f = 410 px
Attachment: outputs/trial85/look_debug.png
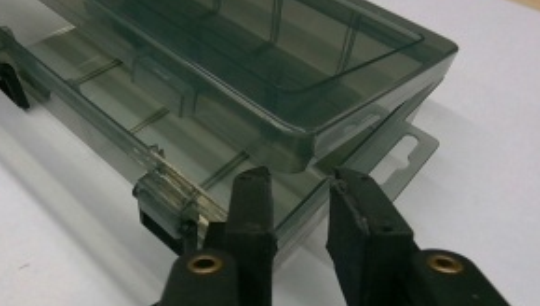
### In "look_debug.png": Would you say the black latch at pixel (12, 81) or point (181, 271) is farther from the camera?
The black latch at pixel (12, 81).

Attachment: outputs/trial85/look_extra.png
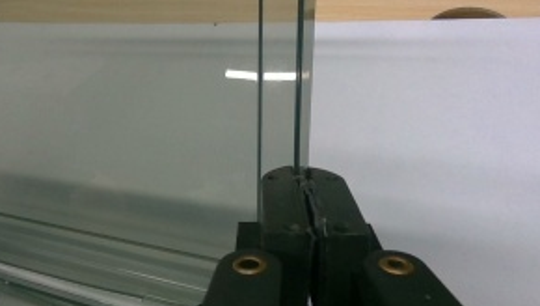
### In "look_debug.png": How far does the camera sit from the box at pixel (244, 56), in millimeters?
239mm.

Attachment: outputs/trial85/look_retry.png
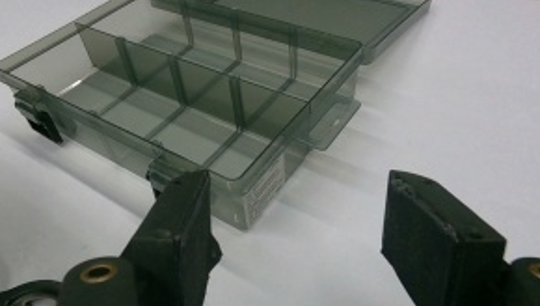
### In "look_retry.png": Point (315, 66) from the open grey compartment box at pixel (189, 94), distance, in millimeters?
87mm.

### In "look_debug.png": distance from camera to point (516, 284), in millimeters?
159mm.

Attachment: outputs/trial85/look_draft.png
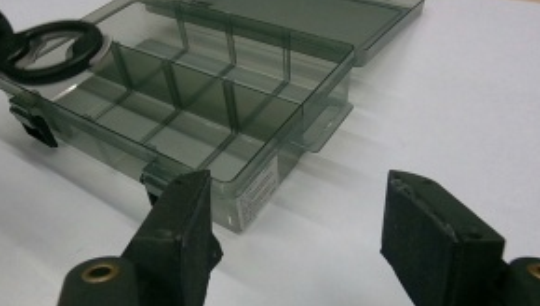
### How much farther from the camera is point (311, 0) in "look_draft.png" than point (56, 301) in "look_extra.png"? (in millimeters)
208mm.

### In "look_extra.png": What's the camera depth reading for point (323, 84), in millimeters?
210mm.

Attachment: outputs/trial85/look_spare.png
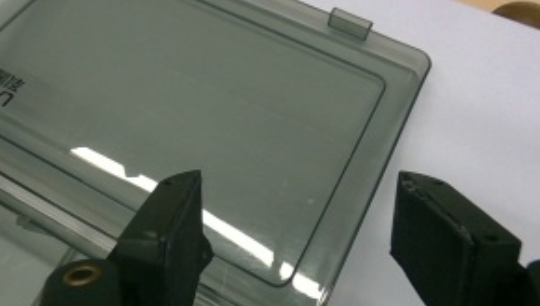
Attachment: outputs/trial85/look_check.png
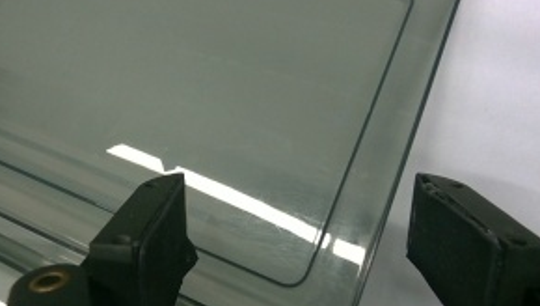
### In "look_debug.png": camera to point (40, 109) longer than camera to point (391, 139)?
Yes.

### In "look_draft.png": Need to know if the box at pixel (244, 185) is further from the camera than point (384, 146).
No.

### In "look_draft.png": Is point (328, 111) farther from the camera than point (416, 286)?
Yes.

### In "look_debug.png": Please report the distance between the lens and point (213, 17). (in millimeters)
263mm.

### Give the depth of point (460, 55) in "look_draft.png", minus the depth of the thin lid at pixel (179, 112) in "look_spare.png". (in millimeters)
118mm.

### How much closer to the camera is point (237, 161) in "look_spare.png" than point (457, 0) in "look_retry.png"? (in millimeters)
178mm.

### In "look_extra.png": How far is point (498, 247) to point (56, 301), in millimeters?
181mm.

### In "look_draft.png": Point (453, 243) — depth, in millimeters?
70mm.

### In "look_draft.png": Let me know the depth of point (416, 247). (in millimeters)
83mm.

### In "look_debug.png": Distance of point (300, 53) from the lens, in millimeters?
242mm.

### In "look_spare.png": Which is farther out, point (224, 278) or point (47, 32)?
Point (47, 32).

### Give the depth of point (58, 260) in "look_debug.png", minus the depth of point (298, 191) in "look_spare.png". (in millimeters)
-26mm.

